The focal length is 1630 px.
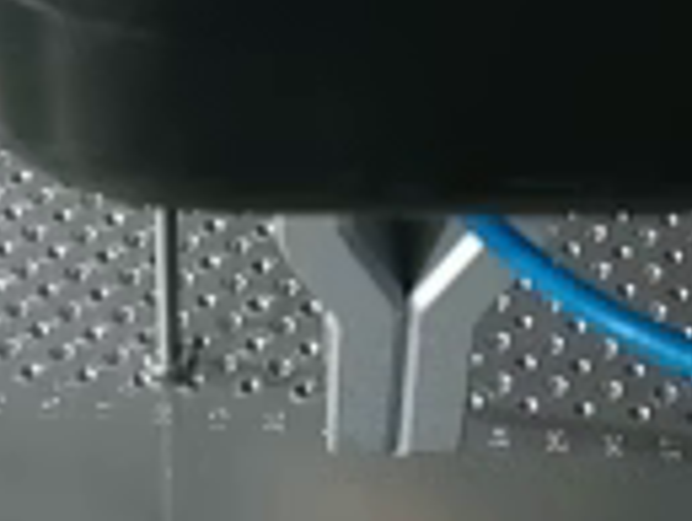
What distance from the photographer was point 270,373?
1.936 ft

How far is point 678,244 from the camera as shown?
64.9 cm

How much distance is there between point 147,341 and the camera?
59.8cm

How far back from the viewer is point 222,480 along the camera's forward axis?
55.5cm

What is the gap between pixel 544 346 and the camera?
0.609m

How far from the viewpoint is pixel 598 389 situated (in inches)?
23.46

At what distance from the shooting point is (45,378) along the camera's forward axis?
581 millimetres

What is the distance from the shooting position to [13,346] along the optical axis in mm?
591
